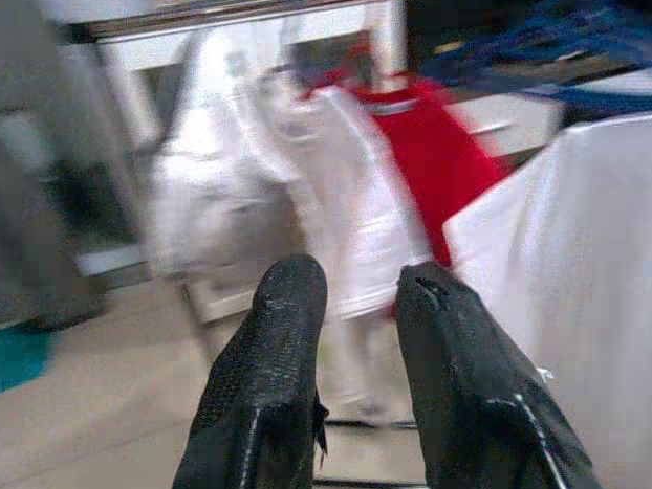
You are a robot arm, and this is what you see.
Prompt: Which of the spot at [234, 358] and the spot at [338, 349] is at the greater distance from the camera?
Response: spot at [338, 349]

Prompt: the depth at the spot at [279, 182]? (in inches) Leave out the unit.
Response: 18.1

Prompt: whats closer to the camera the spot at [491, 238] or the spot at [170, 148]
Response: spot at [491, 238]

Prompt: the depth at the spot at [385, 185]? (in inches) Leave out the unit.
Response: 18.2

